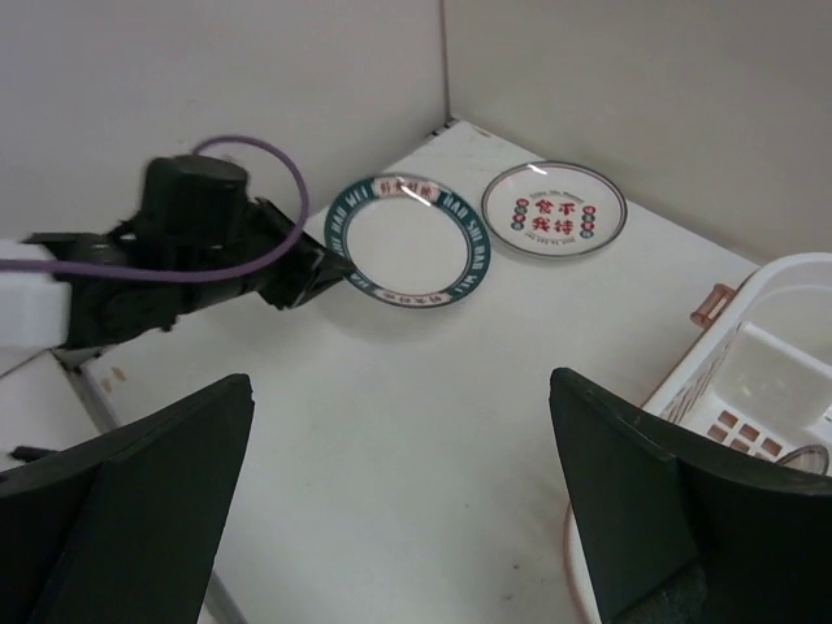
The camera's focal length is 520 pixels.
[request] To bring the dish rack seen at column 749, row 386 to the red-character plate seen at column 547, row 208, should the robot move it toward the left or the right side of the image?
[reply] left
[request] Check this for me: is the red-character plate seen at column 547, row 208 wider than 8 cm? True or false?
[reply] True
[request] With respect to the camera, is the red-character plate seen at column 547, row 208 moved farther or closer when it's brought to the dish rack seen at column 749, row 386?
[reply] closer
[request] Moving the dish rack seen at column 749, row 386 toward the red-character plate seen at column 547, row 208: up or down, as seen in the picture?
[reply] up
